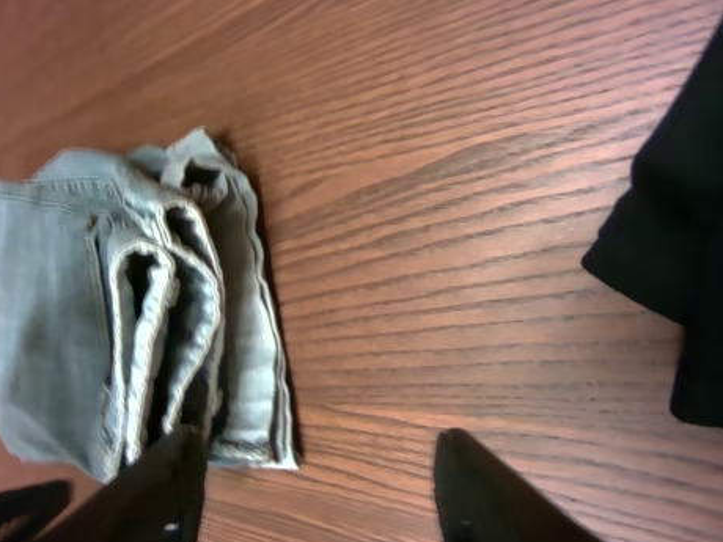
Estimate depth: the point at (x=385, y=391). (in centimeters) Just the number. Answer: 25.6
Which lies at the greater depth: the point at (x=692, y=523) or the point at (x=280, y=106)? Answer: point at (x=280, y=106)
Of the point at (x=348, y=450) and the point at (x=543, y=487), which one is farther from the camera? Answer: point at (x=348, y=450)
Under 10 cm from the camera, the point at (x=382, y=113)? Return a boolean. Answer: false
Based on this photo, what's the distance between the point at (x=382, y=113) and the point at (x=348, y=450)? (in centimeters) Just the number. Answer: 17.3
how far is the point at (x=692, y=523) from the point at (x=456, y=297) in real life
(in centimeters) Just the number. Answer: 11.9
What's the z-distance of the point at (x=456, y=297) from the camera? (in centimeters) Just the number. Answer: 23.1
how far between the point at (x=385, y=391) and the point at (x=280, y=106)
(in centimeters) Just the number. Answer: 15.6
